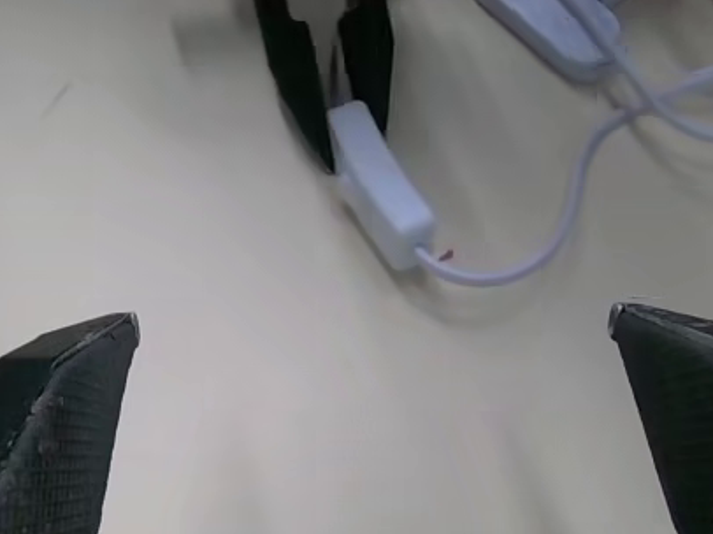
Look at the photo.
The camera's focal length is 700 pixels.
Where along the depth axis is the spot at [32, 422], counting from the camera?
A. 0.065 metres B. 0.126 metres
A
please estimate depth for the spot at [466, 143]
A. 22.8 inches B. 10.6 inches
B
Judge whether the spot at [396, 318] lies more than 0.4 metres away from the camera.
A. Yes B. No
B
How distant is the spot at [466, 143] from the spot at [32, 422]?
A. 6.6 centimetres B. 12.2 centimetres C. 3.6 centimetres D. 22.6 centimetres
D
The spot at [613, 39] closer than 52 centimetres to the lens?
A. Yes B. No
A
